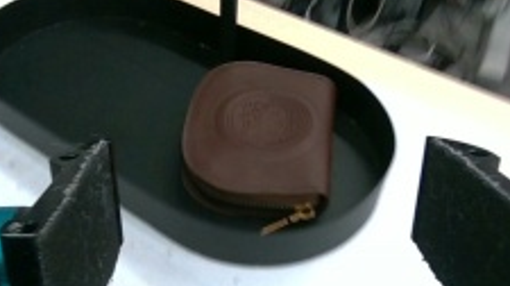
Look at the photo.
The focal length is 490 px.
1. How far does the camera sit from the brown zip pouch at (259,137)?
0.273 metres
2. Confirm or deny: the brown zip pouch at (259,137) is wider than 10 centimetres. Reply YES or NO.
NO
